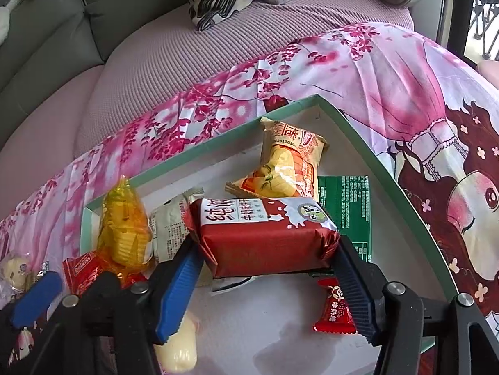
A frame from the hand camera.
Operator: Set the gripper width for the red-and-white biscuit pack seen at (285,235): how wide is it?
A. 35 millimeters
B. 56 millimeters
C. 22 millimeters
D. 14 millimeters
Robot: A
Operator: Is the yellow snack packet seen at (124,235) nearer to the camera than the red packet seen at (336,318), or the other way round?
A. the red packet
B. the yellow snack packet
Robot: A
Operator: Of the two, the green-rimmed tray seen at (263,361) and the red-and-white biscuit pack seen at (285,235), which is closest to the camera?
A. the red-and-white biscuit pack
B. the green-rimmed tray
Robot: A
